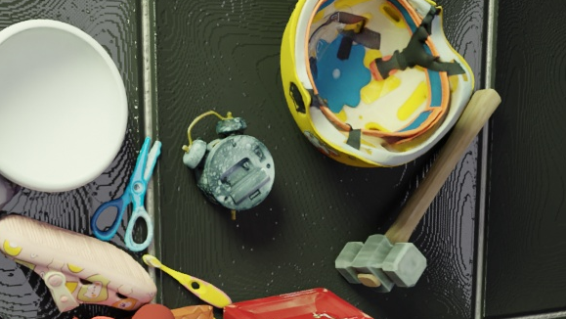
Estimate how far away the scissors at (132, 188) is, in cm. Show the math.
Edges: (148, 136), (108, 241)
Physical span parallel to the image plane: about 13.1 cm
Span in pixels = sqrt((148 - 108)^2 + (241 - 136)^2) = 112 px
Focal length: about 900 px
Depth = focal length * physical span / span in pixels = 900 * 13.1 / 112 = 105.3 cm
